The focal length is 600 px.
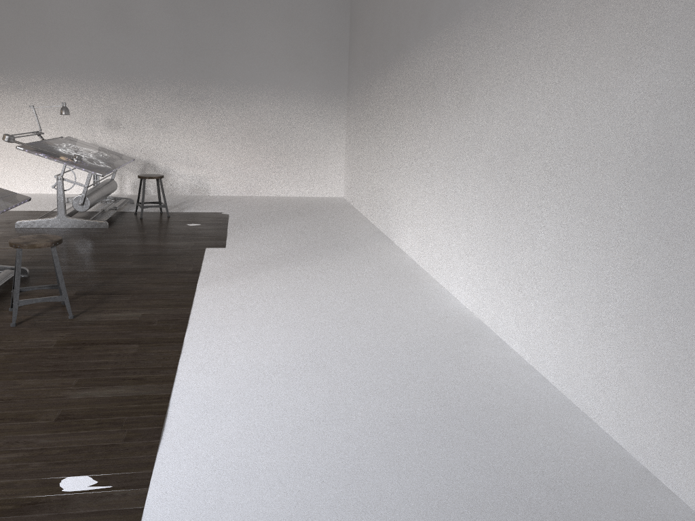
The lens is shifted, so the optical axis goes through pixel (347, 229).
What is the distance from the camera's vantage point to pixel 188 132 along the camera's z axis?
931 centimetres

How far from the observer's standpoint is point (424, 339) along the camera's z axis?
3.86m

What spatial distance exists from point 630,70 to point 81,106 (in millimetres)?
8274

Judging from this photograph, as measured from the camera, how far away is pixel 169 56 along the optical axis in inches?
356

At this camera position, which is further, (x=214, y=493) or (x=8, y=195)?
(x=8, y=195)

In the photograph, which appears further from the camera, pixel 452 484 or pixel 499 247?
pixel 499 247

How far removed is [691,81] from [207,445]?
2437 millimetres

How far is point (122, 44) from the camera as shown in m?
8.89

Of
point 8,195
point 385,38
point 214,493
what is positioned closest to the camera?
point 214,493

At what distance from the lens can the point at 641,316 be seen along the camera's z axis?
256 centimetres

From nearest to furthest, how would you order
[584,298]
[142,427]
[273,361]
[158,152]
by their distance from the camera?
[142,427], [584,298], [273,361], [158,152]

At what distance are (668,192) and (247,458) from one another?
2025 mm

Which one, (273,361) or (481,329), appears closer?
(273,361)

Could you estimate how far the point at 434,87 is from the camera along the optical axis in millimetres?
5294

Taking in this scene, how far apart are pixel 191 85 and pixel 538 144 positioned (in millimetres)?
6916

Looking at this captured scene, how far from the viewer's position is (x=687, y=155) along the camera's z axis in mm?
2304

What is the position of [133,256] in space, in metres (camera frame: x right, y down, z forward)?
(-2.01, 0.25, 5.65)

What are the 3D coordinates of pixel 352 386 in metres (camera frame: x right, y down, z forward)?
(0.03, 0.83, 3.17)

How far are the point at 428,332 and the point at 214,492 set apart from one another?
2.03m

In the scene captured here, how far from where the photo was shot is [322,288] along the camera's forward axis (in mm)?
4867

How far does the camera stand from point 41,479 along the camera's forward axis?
2.30 meters

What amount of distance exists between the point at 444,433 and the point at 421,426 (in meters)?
0.11

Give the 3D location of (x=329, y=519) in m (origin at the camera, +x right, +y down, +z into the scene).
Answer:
(-0.06, 1.03, 2.14)
